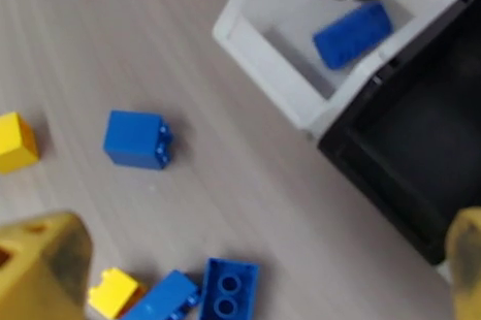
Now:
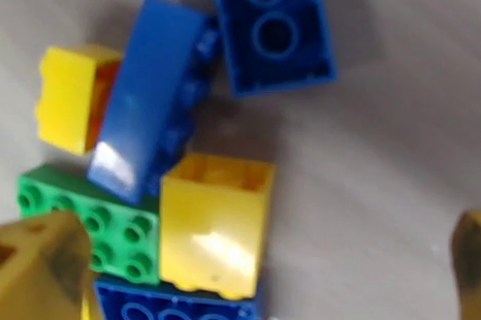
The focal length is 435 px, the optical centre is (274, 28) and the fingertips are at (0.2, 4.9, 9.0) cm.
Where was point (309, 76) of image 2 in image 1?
out of view
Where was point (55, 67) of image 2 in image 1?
[113, 278]
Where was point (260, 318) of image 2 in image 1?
out of view
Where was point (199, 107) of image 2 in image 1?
out of view
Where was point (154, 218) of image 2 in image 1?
out of view
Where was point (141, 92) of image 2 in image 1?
[155, 307]
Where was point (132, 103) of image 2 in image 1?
[149, 309]
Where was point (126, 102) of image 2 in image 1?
[145, 308]
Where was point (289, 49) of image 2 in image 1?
[230, 314]
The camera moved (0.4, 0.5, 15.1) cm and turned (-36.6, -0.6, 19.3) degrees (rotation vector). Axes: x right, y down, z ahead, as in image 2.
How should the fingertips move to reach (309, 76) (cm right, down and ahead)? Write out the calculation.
In image 1: out of view, so can't triangulate
Depth ≈ 12.9 cm
Right of the camera = (x − centre x) × depth ÷ focal length = (309 − 274) × 12.9 ÷ 435 = 1.0 cm
Down from the camera = (y − centre y) × depth ÷ focal length = (76 − 28) × 12.9 ÷ 435 = 1.4 cm
Offset = (right, down, depth) − fingertips = (1.0, 1.4, 12.9) − (0.2, 4.9, 9.0) = (0.8, -3.5, 3.9) cm
Would the fingertips close on that exact spot? no
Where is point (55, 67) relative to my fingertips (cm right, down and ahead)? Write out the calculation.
In image 1: (113, 278)
Lens distortion: small
Corrected for the turn = (113, 278) rotated by (36.6, 0.6, -19.3) degrees = (177, 12)
Shift in x = 177 − 55 = 122 px
Pixels from centre = 177 − 274 = -97 px
Depth = (focal length × move right − pixels from centre × move ahead) ÷ shift = (435 × 0.4 − (-97) × 15.1) ÷ 122 = (174 − (-1464.7)) ÷ 122 = 1638.7 ÷ 122 = 13.4 cm
Right of the camera ≈ -7.5 cm
Down from the camera ≈ 1.3 cm
Offset = (right, down, depth) − fingertips = (-7.5, 1.3, 13.4) − (0.2, 4.9, 9.0) = (-7.7, -3.6, 4.4) cm
Would the fingertips close on that exact spot? no
